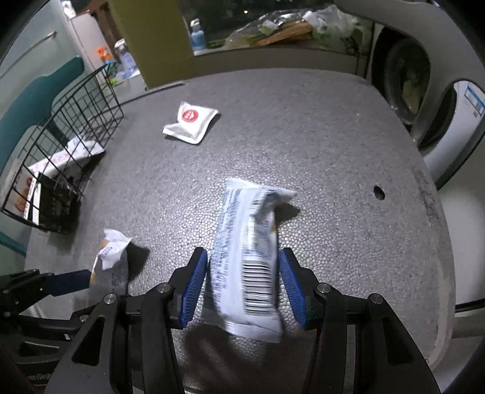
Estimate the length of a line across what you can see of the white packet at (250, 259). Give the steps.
Real size ≈ 4.2 cm
Opposite edges: (210, 255), (276, 263)
Apparent size = √((276 - 210)² + (263 - 255)²) = 66 px
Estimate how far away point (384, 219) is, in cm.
13.3
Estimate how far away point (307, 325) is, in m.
0.062
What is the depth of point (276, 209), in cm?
15.3
